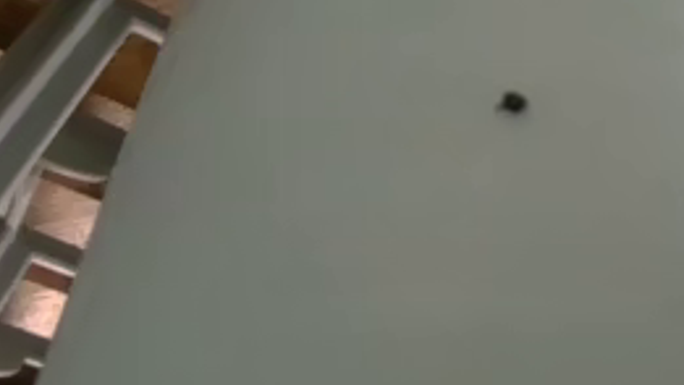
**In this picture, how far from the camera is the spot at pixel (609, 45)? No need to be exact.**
around 6cm

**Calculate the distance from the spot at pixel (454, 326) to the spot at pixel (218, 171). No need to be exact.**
around 2cm

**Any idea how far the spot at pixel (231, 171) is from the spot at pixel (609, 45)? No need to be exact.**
around 3cm

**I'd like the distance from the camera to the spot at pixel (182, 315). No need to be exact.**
around 6cm

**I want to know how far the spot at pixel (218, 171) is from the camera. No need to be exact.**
around 7cm

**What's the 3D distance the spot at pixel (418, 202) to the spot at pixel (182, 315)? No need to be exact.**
around 2cm

